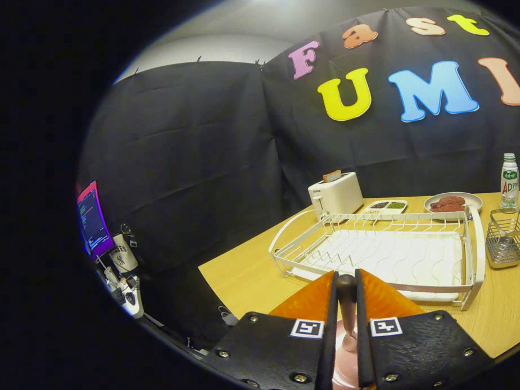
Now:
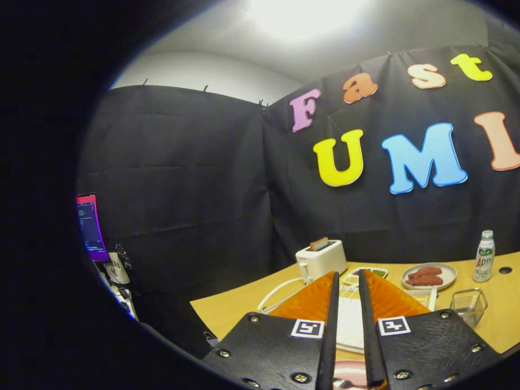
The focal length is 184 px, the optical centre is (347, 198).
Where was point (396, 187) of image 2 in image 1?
[407, 116]
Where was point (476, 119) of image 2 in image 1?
[480, 61]
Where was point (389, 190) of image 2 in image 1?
[401, 119]
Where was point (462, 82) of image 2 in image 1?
[461, 33]
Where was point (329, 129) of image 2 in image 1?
[332, 71]
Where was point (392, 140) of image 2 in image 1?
[398, 75]
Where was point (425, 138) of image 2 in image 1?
[432, 73]
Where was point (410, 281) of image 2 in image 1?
[434, 210]
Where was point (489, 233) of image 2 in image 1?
[511, 155]
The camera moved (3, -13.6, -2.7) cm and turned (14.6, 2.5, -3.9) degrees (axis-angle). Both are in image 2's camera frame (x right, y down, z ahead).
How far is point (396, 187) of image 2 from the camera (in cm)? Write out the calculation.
Same point in image 1: (407, 116)
Lens distortion: too large to triangulate
Estimated depth ~ 81.5 cm
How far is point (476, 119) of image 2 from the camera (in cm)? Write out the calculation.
Same point in image 1: (480, 61)
Lens distortion: too large to triangulate
Estimated depth ~ 61.3 cm
